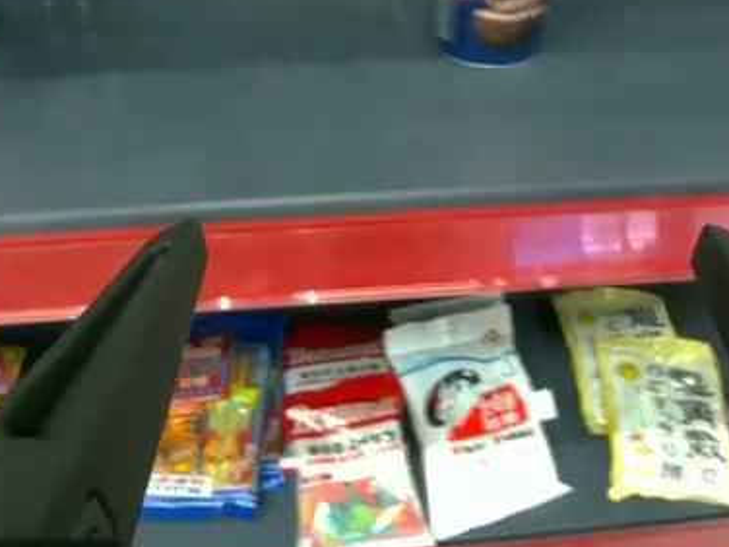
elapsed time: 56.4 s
Tell me if point column 441, row 24 is farther away than point column 245, row 526. Answer: No
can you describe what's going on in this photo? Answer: a gripper's dark fingers are reaching toward a store-style shelf with a shiny red edge. below the edge there are several colourful snack or candy packets lying in a row, some with japanese writing. the shelf above is mostly empty apart from part of a blue can-like container at the top.
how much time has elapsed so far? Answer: 56.4 seconds have elapsed so far.
depth check: point column 443, row 200 vs point column 208, row 107, which is farther Answer: Point column 208, row 107
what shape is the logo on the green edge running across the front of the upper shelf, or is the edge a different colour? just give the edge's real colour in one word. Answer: red
I'd like the distance from the camera to the dark shelf near column 408, row 253. Roughly is fine. Answer: 30 cm
Depth estimate for point column 714, row 462, please. Roughly is fine. Answer: 61 cm
